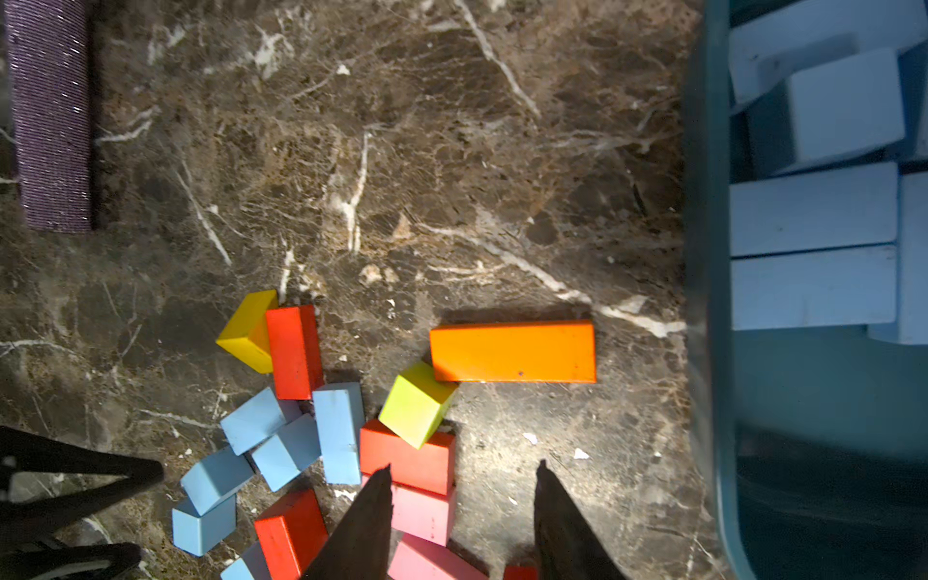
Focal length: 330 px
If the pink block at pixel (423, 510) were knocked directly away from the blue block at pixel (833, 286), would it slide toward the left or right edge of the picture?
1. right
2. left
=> 2. left
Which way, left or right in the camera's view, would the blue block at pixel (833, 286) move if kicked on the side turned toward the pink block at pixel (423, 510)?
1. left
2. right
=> 2. right
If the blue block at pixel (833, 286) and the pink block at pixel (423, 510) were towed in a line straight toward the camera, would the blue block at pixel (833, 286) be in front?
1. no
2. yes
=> 2. yes
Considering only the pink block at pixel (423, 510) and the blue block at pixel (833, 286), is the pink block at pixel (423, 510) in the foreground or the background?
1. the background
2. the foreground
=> 1. the background
